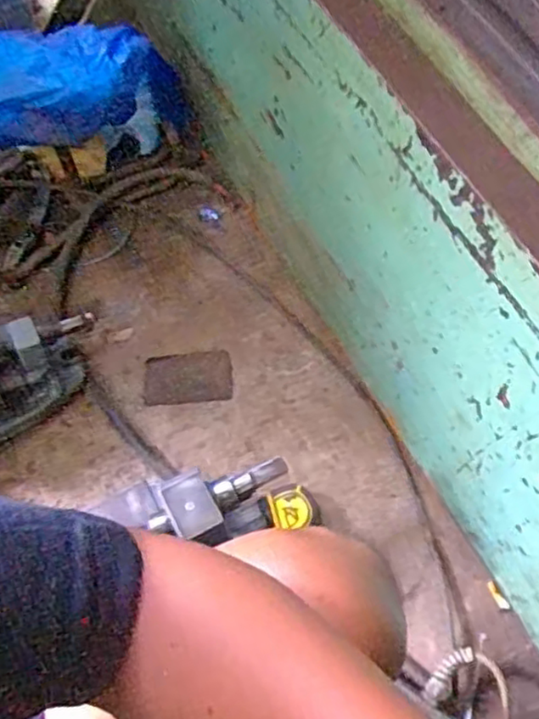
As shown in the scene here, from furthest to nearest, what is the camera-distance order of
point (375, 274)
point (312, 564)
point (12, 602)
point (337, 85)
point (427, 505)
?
point (427, 505) > point (375, 274) > point (337, 85) > point (312, 564) > point (12, 602)

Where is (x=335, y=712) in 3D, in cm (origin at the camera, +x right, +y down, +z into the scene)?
(2.6, 13.8, 26.4)

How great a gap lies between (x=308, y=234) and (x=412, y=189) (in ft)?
0.943

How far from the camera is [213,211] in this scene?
3.468 ft

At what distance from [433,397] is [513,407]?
0.159 metres

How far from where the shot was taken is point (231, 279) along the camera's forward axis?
3.335 ft

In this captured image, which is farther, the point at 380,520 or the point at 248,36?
the point at 380,520

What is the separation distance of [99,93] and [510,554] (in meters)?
0.753

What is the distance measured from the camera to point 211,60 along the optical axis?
2.814ft

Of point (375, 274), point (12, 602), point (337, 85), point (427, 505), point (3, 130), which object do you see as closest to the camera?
point (12, 602)

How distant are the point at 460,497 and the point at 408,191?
0.378 meters

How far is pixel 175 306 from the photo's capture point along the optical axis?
0.987 metres

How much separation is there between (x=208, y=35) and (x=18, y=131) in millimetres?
309

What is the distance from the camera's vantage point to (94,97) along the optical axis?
88.6cm

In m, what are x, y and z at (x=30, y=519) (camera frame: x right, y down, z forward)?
(-0.101, 0.068, 0.292)

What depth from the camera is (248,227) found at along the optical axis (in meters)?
1.036

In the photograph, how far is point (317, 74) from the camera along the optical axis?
588 mm

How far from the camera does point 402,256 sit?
1.976 feet

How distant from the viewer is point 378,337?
756mm

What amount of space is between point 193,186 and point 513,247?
2.333ft

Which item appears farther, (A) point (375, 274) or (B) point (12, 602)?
(A) point (375, 274)

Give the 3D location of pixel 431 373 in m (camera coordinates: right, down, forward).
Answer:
(0.162, 0.014, 0.661)

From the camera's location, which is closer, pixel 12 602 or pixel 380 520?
pixel 12 602
